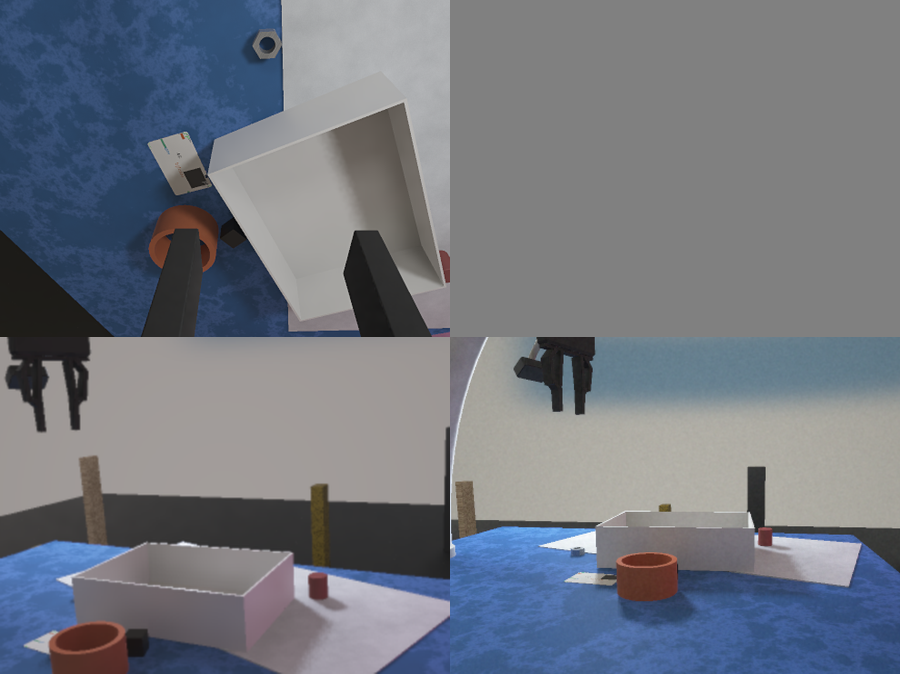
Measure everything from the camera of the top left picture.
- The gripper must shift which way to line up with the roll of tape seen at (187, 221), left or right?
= left
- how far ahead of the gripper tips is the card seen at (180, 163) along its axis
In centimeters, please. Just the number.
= 29.0
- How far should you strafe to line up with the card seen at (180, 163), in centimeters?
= left: 9.3
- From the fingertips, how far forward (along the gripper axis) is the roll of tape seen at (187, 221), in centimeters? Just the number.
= 25.7
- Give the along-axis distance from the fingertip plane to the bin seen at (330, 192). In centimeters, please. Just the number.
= 28.2
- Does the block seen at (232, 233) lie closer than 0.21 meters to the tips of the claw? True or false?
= False.
